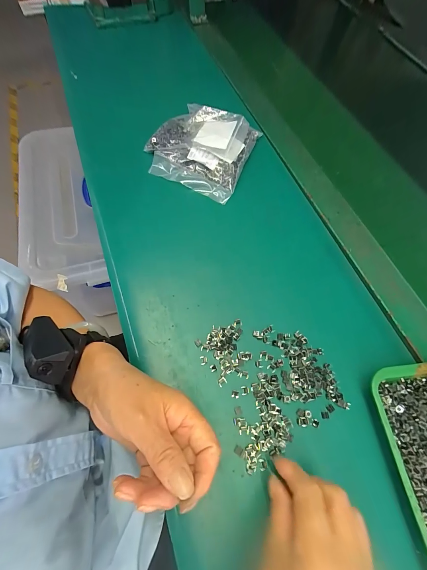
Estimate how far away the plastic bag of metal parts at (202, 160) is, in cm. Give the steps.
Opposite edges: (151, 136), (240, 174)
Real span ~ 15.2 cm
Span in pixels = sqrt((240 - 151)**2 + (174 - 136)**2) = 97 px
Focal length ~ 260 px
Distance = focal length * real span / span in pixels = 260 * 15.2 / 97 = 40.7 cm
